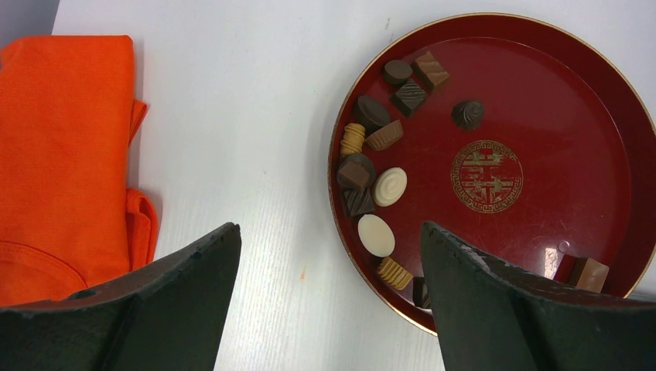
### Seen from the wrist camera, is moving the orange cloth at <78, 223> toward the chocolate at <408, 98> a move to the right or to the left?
Right.

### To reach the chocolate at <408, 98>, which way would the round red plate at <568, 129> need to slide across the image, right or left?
Left.

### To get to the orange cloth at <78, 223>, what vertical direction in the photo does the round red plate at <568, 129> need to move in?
Down.

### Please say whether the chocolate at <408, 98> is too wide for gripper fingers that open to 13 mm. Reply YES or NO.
YES.

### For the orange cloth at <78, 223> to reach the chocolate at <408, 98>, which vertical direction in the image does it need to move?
Up.

